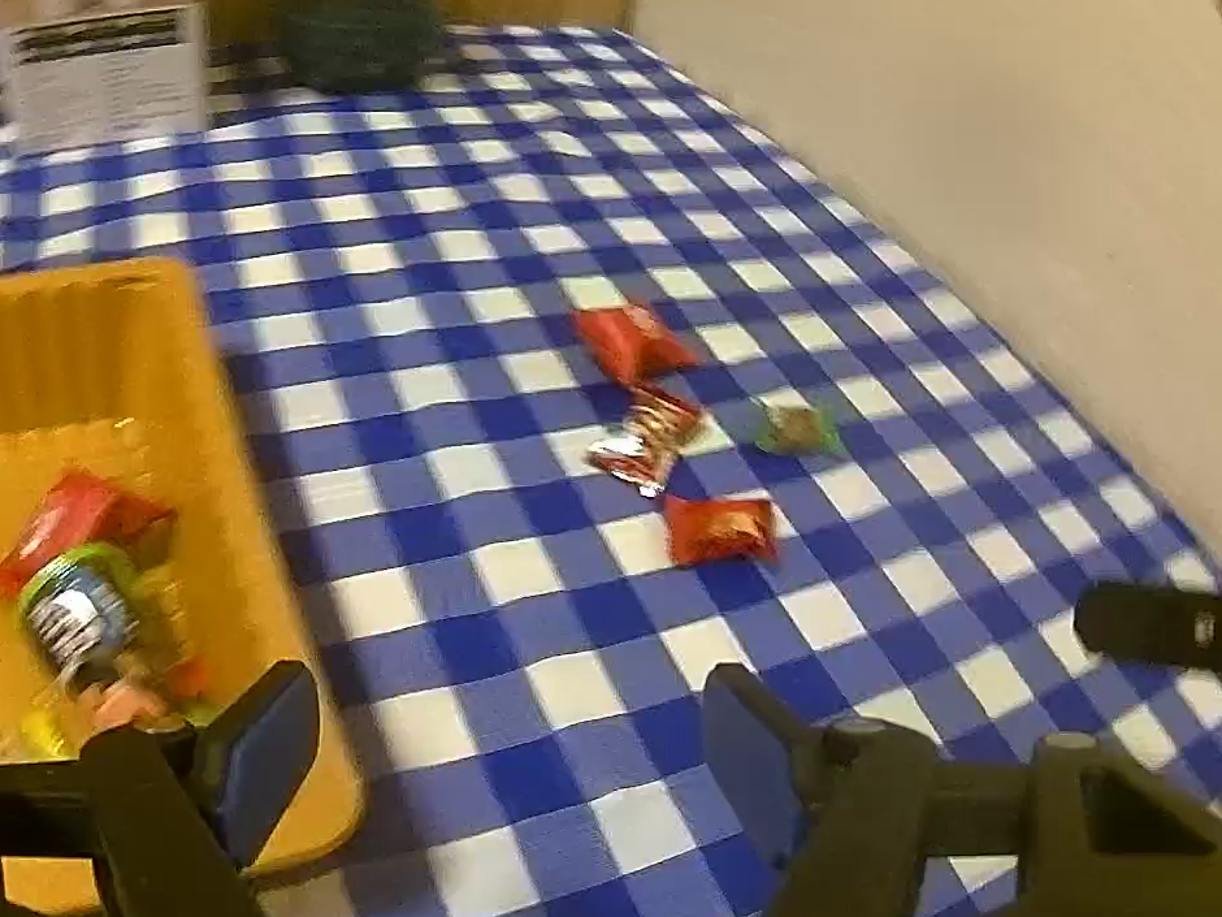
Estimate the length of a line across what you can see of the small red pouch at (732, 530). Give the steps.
Real size: about 4.3 cm
Edges: (668, 530), (774, 530)
Size in pixels = 774 - 668 = 106 px
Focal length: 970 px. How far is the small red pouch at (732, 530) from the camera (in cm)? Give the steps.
Distance from the camera = focal length * real size / size in pixels = 970 * 4.3 / 106 = 39.3 cm
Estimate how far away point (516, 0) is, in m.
0.776
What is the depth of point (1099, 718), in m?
0.337
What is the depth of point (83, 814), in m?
0.083
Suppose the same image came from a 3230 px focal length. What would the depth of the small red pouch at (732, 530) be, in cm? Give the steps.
Distance from the camera = focal length * real size / size in pixels = 3230 * 4.3 / 106 = 131.0 cm
